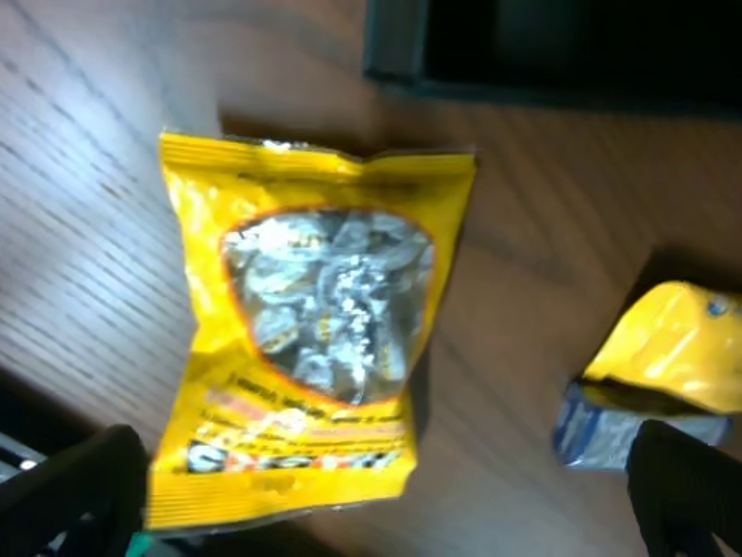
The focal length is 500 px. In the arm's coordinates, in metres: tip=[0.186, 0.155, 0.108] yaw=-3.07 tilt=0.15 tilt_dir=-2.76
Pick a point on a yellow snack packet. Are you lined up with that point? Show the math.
Yellow snack packet: at (303, 364)
Spot straight below the gripper: (346, 278)
Error right in the picture: about -0.016 m
Error up in the picture: about -0.033 m
Picture right, in the arm's axes = (cos(yaw), sin(yaw)) = (cos(-3.07), sin(-3.07)) = (-0.997, -0.072)
Picture up, in the arm's axes = (-sin(yaw), cos(yaw)) = (0.072, -0.997)
Move = error right * picture right + error up * picture up = -0.016 * (-0.997, -0.072) + (-0.033) * (0.072, -0.997) = (0.014, 0.034) m
New position = tip + move = (0.186, 0.155) + (0.014, 0.034) = (0.200, 0.189) m
Length of the move = sqrt(0.014^2 + 0.034^2) = 0.037 m
Lined up (within 0.02 m)? 0.037 >= 0.02, so no
